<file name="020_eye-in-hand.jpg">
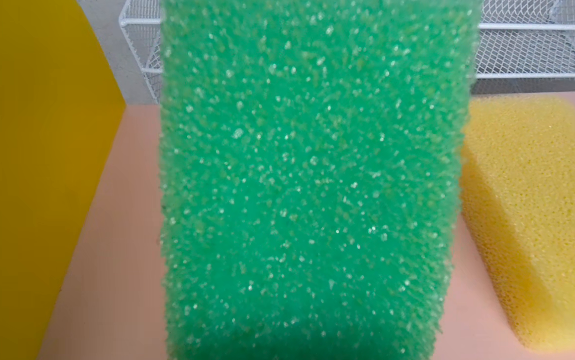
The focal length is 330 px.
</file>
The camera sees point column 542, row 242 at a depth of 11.7 cm.
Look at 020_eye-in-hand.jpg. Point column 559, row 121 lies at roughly 15.6 cm from the camera.
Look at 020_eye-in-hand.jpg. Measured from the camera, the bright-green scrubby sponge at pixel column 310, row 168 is 6.1 cm away.
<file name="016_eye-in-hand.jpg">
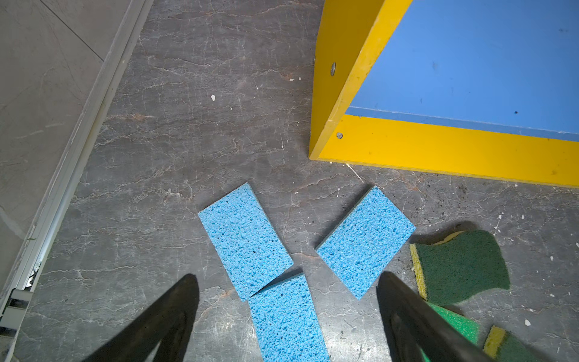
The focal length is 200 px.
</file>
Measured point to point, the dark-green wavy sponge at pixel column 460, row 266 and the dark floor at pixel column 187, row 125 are 41.9 cm apart.
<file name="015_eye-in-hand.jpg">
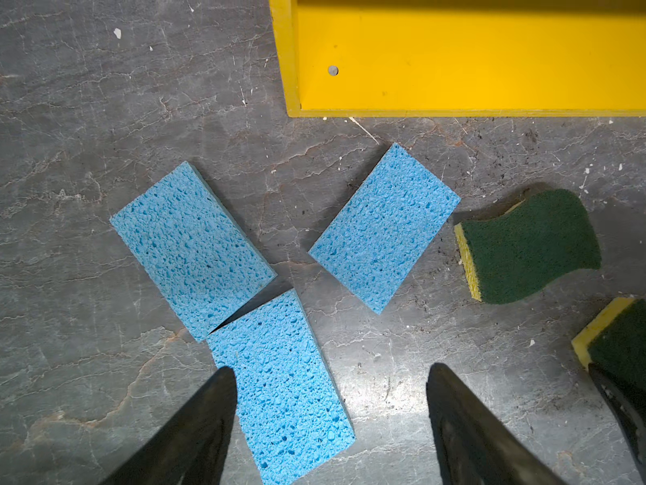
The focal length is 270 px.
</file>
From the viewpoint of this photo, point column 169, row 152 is 24.6 cm away.
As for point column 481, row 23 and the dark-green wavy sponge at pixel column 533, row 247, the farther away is point column 481, row 23.
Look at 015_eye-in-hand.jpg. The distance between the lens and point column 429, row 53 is 25.2 cm.
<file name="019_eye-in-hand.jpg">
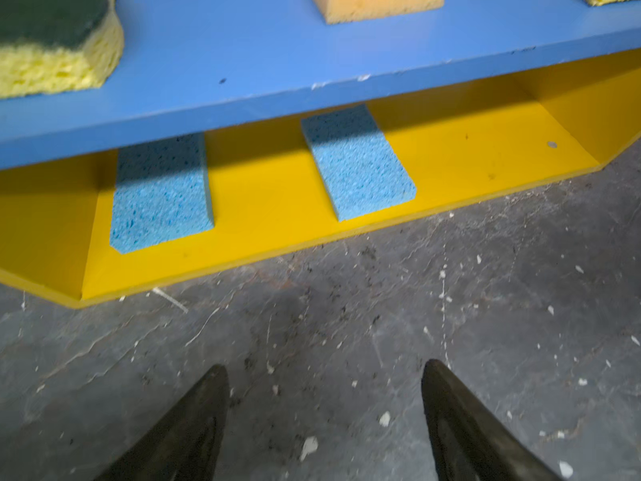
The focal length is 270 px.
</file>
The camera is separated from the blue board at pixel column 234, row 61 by 12.8 cm.
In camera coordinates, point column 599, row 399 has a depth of 18.7 cm.
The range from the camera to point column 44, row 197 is 19.4 cm.
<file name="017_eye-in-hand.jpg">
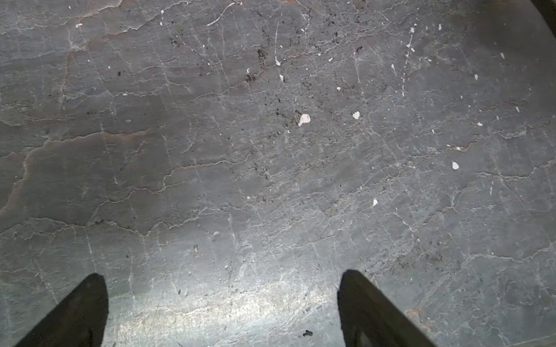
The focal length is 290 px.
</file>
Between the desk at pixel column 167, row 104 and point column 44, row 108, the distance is 8.4 cm.
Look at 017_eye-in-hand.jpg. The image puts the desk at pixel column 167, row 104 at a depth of 20.7 cm.
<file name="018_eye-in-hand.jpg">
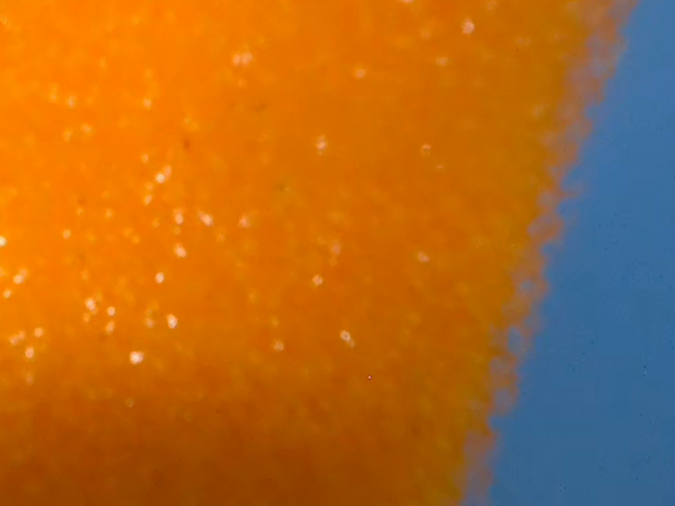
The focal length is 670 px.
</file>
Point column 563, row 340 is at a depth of 12.5 cm.
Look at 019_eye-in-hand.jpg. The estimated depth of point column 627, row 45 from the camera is 15.6 cm.
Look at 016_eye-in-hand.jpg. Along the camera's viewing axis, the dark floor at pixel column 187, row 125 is 31.0 cm out.
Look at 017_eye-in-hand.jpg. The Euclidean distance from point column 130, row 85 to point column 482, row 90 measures 34.7 cm.
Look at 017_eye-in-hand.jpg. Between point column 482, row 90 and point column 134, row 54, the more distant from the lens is point column 482, row 90.
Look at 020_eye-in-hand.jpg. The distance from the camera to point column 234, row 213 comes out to 6.2 cm.
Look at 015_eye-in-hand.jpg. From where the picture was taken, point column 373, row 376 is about 23.2 cm away.
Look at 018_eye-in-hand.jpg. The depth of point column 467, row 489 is 11.8 cm.
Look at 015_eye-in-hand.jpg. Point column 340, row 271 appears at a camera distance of 22.4 cm.
